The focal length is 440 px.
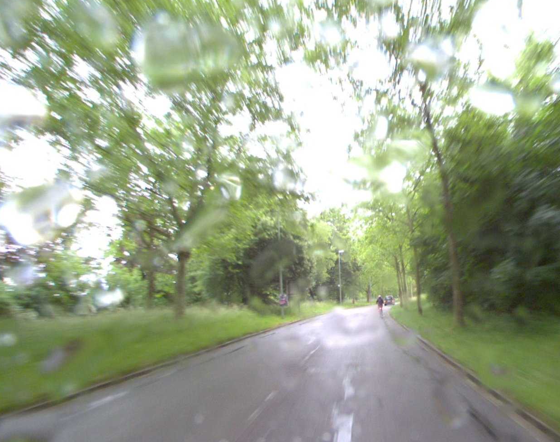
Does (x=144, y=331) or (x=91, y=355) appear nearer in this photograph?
(x=91, y=355)

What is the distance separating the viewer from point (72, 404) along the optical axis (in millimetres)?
7513

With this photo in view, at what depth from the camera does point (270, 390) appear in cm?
731

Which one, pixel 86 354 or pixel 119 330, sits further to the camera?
pixel 119 330

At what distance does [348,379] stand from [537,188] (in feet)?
29.0

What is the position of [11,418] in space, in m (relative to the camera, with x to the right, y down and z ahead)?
(-3.75, 2.81, 6.60)

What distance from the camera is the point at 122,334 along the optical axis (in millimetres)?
16682

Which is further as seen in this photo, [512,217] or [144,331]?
[144,331]

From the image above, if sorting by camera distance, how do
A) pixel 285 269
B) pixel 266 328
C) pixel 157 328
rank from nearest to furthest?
1. pixel 157 328
2. pixel 266 328
3. pixel 285 269

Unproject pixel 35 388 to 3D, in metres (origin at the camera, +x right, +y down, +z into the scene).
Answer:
(-4.06, 2.83, 7.85)

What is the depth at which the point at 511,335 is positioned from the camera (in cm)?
1106

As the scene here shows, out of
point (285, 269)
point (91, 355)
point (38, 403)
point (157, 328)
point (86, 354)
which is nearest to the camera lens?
point (38, 403)

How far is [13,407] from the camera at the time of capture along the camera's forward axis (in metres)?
6.78

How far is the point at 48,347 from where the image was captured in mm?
12645

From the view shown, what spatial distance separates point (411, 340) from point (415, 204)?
16415 mm

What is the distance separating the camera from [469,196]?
17.4 metres

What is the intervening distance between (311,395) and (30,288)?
1367 inches

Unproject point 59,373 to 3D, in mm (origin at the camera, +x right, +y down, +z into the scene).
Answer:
(-4580, 3247, 9831)

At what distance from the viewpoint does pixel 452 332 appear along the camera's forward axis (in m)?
14.3

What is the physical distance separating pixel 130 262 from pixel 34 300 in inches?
633

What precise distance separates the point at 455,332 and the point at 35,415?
11341 mm

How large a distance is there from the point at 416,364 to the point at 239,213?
806 inches

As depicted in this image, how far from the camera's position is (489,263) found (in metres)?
19.7
